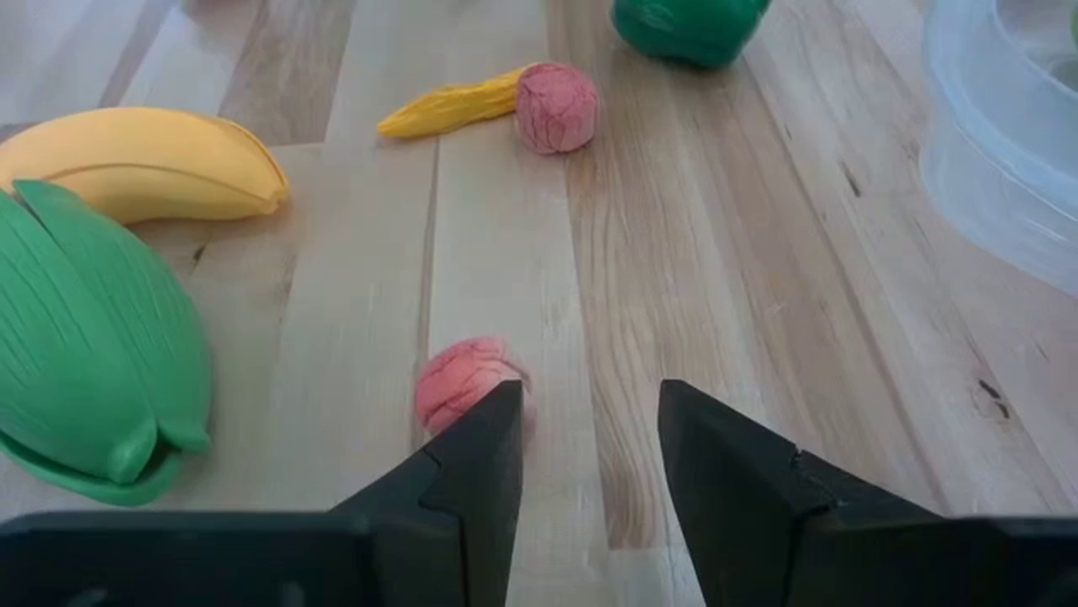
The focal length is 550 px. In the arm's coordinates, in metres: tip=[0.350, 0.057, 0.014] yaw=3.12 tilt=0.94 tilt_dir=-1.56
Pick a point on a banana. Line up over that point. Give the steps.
Banana: at (144, 164)
Spot straight below the gripper: (589, 453)
Error right in the picture ≈ -0.130 m
Error up in the picture ≈ 0.078 m
Picture right, in the arm's axes = (cos(yaw), sin(yaw)) = (cos(3.12), sin(3.12)) = (-1.000, 0.022)
Picture up, in the arm's axes = (-sin(yaw), cos(yaw)) = (-0.022, -1.000)
Move = error right × picture right + error up × picture up = -0.130 × (-1.000, 0.022) + 0.078 × (-0.022, -1.000) = (0.128, -0.081) m
Goal = tip + move = (0.350, 0.057) + (0.128, -0.081) = (0.478, -0.024) m
Distance to move = √(0.128² + (-0.081)²) = 0.151 m
Lined up before the move (within 0.02 m)? 0.151 ≥ 0.02, so no
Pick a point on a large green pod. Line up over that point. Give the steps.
Large green pod: at (93, 365)
Spot straight below the gripper: (589, 453)
Error right in the picture ≈ -0.106 m
Error up in the picture ≈ 0.008 m
Picture right, in the arm's axes = (cos(yaw), sin(yaw)) = (cos(3.12), sin(3.12)) = (-1.000, 0.022)
Picture up, in the arm's axes = (-sin(yaw), cos(yaw)) = (-0.022, -1.000)
Move = error right × picture right + error up × picture up = -0.106 × (-1.000, 0.022) + 0.008 × (-0.022, -1.000) = (0.106, -0.010) m
Goal = tip + move = (0.350, 0.057) + (0.106, -0.010) = (0.456, 0.047) m
Distance to move = √(0.106² + (-0.010)²) = 0.106 m
Lined up before the move (within 0.02 m)? 0.106 ≥ 0.02, so no
